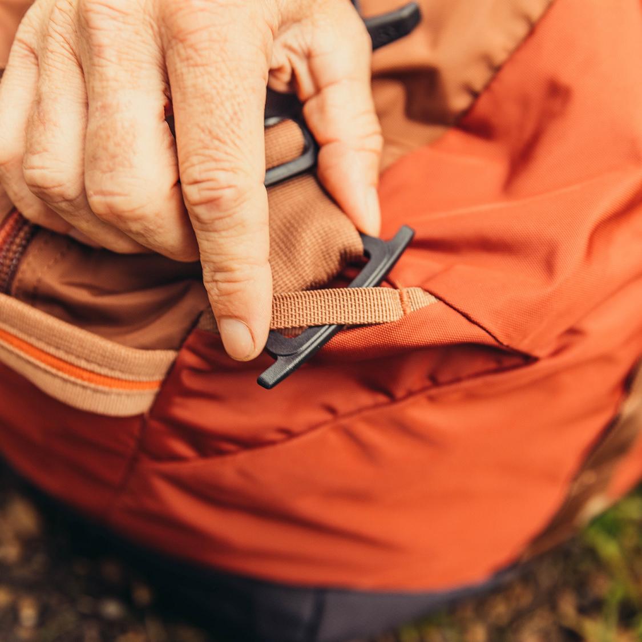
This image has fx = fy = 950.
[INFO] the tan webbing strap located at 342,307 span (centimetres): 5.5
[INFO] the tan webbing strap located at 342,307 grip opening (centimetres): 0.8
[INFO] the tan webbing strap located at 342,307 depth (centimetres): 22.0
